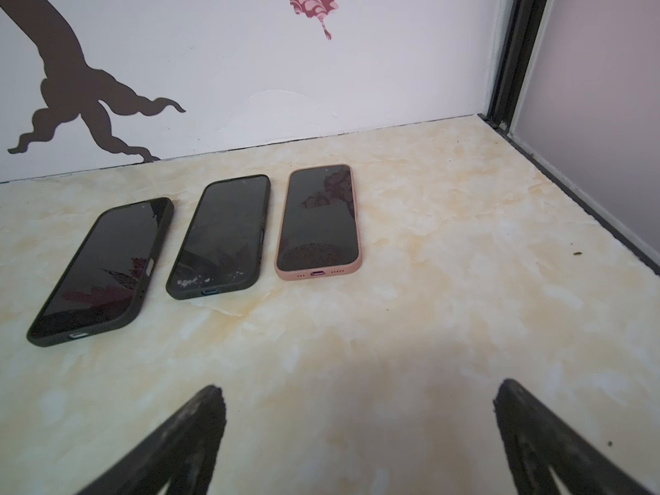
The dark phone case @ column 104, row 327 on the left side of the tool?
Yep.
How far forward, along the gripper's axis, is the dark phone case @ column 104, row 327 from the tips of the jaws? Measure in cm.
About 10.0 cm, forward only.
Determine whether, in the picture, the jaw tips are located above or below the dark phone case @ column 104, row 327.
The jaw tips appear below the dark phone case @ column 104, row 327 in the picture.
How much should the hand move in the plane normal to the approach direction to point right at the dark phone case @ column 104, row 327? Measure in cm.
Move the gripper 18.8 cm left and 6.4 cm down.
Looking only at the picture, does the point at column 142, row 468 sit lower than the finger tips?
Yep.
